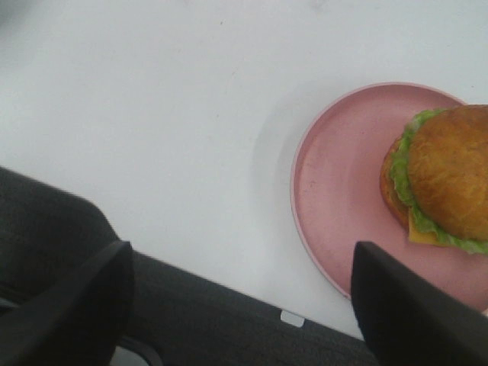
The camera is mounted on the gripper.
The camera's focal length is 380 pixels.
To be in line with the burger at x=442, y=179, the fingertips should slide 12 centimetres right.
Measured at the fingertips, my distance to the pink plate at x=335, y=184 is 23 centimetres.
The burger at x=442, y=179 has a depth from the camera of 24 centimetres.
